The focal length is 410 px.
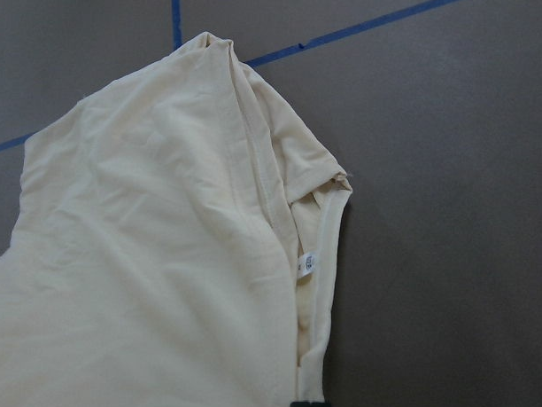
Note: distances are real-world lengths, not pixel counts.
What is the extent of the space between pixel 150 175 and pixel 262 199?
0.104 meters

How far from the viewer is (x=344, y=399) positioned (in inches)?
10.28

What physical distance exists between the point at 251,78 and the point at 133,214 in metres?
0.154

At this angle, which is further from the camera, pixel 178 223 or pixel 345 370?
pixel 178 223

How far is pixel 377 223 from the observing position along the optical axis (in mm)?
299

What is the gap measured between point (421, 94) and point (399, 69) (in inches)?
1.25

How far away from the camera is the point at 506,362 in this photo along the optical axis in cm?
24.2

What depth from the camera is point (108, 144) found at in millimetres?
370

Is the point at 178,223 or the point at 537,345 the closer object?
the point at 537,345

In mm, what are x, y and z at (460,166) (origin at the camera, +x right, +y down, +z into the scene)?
(138, -27, 296)

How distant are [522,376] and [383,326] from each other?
8.3 cm

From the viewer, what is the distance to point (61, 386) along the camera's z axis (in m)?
0.310

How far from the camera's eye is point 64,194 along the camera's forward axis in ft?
1.257

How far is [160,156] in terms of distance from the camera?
0.345 meters

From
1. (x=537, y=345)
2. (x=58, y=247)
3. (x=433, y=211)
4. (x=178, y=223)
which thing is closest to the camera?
(x=537, y=345)

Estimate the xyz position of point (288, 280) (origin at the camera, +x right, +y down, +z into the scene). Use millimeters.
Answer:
(11, 51, 270)

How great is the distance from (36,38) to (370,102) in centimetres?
44.5

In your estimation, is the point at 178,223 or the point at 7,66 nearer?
the point at 178,223

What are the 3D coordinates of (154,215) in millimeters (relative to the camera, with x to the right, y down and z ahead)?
(-93, 9, 330)

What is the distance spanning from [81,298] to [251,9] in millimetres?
321

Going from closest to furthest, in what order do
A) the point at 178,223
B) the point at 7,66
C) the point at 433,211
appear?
1. the point at 433,211
2. the point at 178,223
3. the point at 7,66

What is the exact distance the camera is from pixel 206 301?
11.27 inches

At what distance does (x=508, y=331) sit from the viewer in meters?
0.248
